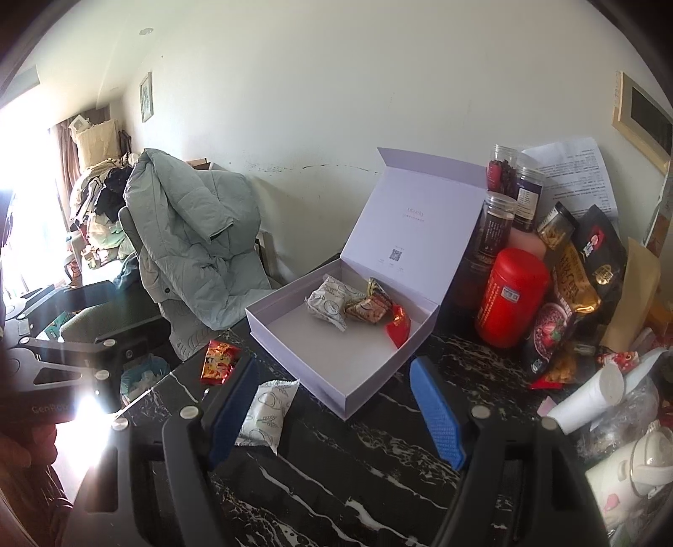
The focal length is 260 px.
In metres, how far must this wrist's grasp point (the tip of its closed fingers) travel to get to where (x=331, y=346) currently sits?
0.279

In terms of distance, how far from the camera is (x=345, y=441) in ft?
0.918

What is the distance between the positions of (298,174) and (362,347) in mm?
610

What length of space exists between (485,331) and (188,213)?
86.2 cm

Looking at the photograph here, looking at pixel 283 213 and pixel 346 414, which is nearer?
pixel 346 414

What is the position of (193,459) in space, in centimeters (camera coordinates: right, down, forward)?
(-3.9, 4.6, 5.2)

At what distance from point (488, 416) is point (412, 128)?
1.988 ft

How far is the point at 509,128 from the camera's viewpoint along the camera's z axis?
354mm

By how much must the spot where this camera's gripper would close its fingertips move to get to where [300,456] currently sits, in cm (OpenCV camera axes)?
(-4.2, 16.0, 13.4)

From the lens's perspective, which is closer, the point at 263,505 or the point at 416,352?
the point at 263,505

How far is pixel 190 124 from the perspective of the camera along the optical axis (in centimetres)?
97.7

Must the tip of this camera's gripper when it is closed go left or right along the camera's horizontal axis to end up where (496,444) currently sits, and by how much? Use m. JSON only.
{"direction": "right", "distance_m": 0.047}

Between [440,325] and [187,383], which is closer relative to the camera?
[187,383]

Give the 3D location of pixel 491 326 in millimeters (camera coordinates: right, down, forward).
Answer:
(260, 58, 371)

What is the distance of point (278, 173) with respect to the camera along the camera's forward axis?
812 mm

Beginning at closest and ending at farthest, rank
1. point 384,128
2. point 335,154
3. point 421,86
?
point 421,86
point 384,128
point 335,154

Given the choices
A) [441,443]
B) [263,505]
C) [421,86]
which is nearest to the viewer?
[441,443]

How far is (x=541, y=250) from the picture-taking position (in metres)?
0.356

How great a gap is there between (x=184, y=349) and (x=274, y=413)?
63.9cm

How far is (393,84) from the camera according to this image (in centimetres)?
44.8

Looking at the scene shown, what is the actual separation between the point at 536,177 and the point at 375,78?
1.411 feet

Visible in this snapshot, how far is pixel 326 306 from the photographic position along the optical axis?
1.370 feet

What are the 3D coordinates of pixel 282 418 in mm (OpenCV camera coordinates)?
(-62, 150, 278)

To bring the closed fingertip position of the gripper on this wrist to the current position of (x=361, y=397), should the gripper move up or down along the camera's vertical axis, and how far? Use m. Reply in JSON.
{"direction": "down", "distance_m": 0.095}

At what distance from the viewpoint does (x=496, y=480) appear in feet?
0.142

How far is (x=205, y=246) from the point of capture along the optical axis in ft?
2.644

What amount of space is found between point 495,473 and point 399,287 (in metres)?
0.403
